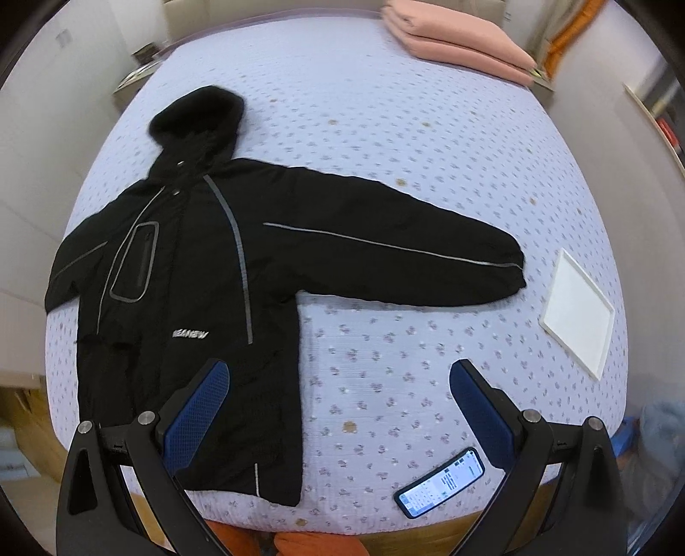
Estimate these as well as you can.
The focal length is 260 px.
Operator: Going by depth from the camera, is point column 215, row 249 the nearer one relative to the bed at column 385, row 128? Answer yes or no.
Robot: yes
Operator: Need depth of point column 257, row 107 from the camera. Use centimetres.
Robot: 56.7 centimetres
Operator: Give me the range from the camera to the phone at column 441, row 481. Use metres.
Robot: 0.332 metres
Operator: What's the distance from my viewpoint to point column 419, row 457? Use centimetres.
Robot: 35.4 centimetres
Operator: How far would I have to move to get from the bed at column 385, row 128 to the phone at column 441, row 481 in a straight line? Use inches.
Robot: 29.2 inches
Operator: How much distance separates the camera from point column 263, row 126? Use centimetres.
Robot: 54.1 centimetres
